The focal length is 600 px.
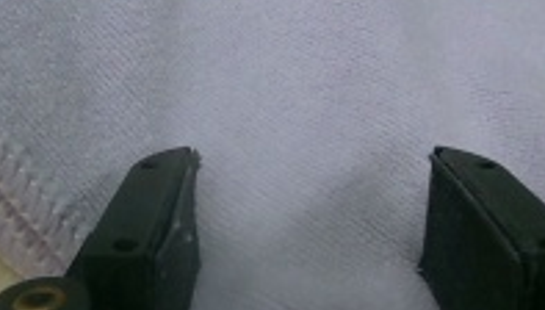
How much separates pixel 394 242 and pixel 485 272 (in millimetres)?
23

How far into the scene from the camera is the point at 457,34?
146mm

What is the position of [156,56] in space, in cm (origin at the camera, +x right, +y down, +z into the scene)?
(-2.1, -1.8, 10.8)

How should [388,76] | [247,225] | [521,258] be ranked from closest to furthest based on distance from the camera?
[521,258] → [247,225] → [388,76]

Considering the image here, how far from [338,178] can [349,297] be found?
0.021 meters

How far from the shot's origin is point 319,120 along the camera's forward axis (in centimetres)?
11.2

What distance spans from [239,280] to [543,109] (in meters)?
0.081

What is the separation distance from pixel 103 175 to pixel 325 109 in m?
0.043

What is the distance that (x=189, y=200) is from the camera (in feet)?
0.287

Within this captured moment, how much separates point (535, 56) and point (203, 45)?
8.8 cm

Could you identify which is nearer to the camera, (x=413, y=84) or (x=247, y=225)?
(x=247, y=225)

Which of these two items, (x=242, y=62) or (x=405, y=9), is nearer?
(x=242, y=62)

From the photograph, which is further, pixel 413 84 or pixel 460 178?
pixel 413 84

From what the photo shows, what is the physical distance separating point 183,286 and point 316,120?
0.140 feet

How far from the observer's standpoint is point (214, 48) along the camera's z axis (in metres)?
0.116

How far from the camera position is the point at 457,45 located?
14.3cm

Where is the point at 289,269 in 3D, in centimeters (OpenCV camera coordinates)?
(0.3, 1.8, 9.5)

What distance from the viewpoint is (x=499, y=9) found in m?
0.161

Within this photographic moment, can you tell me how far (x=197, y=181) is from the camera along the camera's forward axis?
0.324 ft

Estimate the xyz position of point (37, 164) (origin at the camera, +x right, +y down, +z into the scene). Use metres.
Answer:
(-0.035, 0.001, 0.087)

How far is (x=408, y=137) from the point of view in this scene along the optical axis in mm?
113

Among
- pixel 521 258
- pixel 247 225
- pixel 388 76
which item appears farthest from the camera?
pixel 388 76

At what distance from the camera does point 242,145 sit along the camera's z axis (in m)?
0.105
